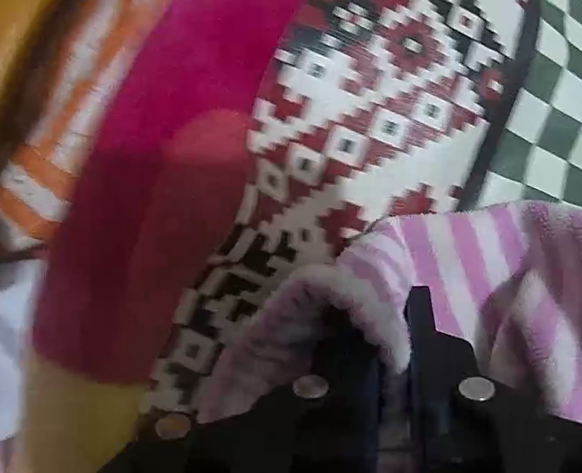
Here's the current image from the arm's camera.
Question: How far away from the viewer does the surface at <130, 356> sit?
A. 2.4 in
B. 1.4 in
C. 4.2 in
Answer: C

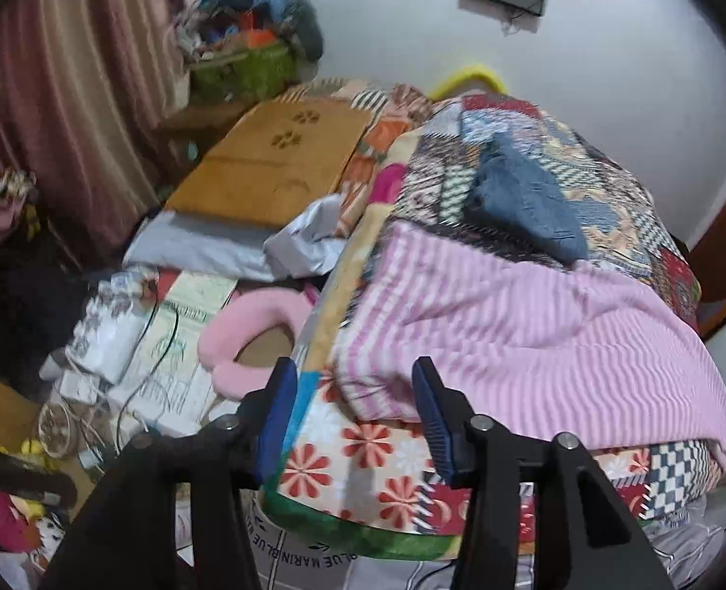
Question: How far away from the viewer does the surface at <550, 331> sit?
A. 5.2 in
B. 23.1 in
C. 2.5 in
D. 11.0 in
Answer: D

